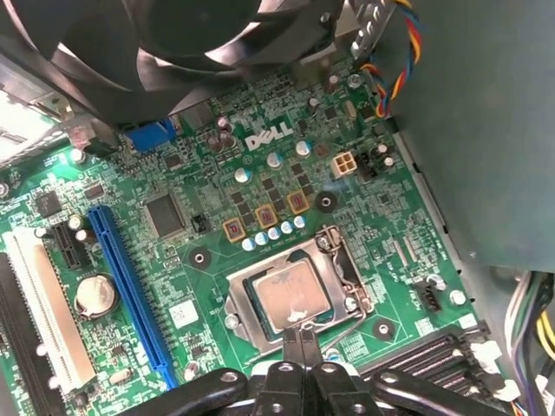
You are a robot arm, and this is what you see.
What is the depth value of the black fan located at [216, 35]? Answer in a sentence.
In camera coordinates, the black fan located at [216, 35] has a depth of 10.4 centimeters.
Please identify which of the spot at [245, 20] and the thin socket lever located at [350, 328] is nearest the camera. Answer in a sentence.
Between the spot at [245, 20] and the thin socket lever located at [350, 328], the lens is nearest to the spot at [245, 20].
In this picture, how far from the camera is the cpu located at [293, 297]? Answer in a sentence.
The camera sees the cpu located at [293, 297] at a depth of 17.9 centimeters.
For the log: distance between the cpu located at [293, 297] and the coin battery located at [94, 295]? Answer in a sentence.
A straight line from the cpu located at [293, 297] to the coin battery located at [94, 295] would be 10.4 centimeters long.
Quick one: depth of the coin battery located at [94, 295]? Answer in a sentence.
The coin battery located at [94, 295] has a depth from the camera of 17.8 centimeters.
